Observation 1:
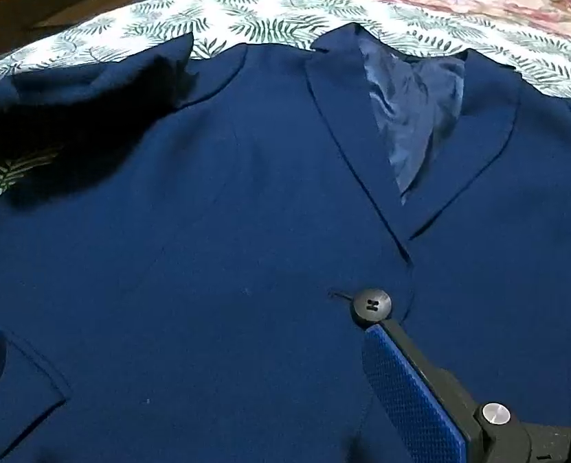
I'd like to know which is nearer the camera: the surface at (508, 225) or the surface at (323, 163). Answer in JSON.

{"answer": "surface at (508, 225)"}

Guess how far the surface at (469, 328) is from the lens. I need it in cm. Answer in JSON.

{"answer_cm": 18.4}

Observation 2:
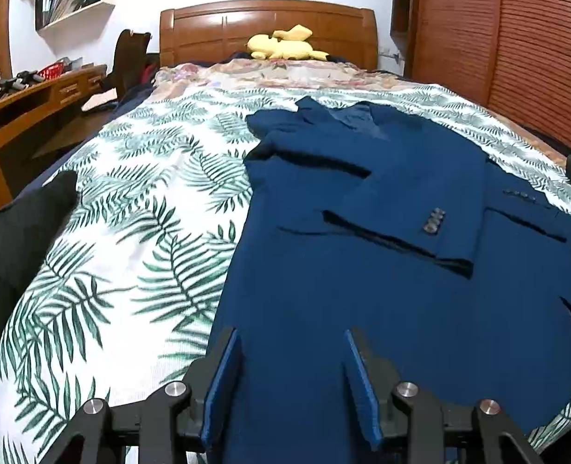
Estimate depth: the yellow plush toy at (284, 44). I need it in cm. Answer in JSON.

{"answer_cm": 138.7}

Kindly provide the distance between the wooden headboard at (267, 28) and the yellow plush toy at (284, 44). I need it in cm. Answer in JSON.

{"answer_cm": 21.8}

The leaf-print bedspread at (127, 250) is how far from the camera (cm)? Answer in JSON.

{"answer_cm": 20.3}

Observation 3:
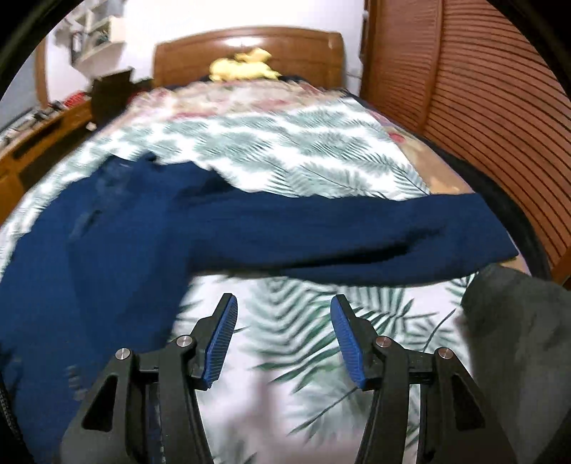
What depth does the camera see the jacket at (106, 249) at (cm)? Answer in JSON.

{"answer_cm": 22.4}

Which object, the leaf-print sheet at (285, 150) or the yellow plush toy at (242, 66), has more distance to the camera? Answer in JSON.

{"answer": "yellow plush toy"}

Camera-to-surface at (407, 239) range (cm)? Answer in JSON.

{"answer_cm": 22.9}

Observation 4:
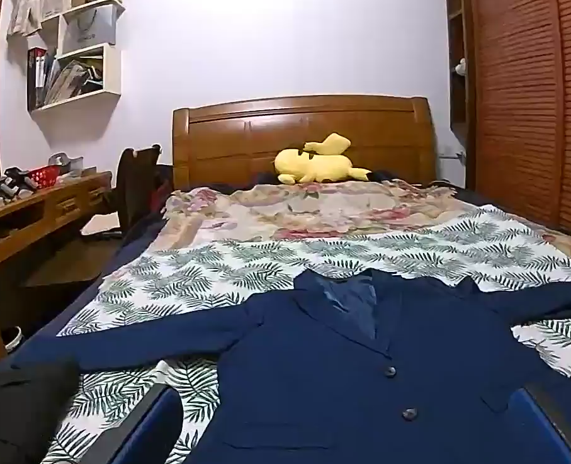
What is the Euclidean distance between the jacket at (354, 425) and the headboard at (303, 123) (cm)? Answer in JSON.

{"answer_cm": 177.5}

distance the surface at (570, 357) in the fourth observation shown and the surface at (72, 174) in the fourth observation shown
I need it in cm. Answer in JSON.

{"answer_cm": 227.1}

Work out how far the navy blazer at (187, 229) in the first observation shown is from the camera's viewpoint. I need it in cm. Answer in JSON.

{"answer_cm": 23.0}

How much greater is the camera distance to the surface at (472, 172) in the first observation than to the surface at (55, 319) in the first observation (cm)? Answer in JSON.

{"answer_cm": 9.6}

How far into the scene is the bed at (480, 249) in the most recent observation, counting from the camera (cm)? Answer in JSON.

{"answer_cm": 92.8}

